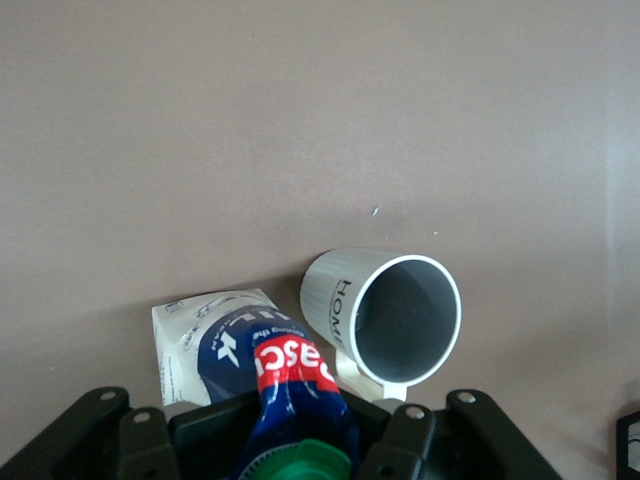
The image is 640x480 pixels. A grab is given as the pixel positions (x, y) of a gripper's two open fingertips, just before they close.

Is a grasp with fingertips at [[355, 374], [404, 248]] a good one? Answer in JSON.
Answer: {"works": true}

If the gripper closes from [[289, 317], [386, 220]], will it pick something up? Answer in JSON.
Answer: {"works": false, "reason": "slips"}

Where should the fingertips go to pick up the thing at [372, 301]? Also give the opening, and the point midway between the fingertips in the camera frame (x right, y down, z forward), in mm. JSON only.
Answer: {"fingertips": [[357, 374], [409, 250]], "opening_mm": 90, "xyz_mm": [41, 45, 261]}

